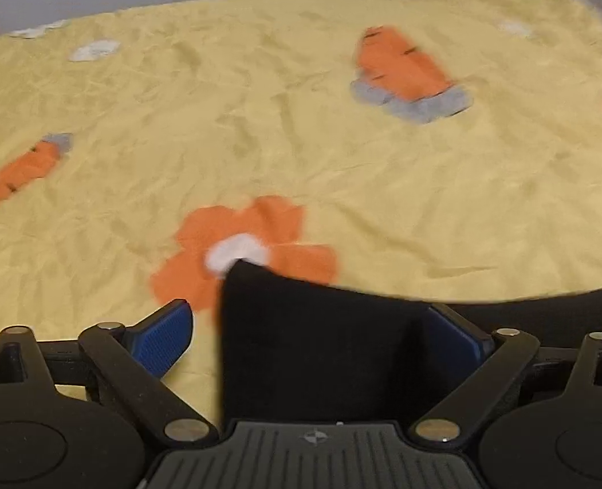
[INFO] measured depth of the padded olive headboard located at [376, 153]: Not in the image.
[INFO] d_depth(point [397, 149], point [54, 402]): 21.8 cm.
[INFO] point [311, 355] ↔ the yellow bedsheet located at [262, 143] distance: 17.4 cm.
[INFO] line length point [468, 199] to point [586, 38]: 52.0 cm.
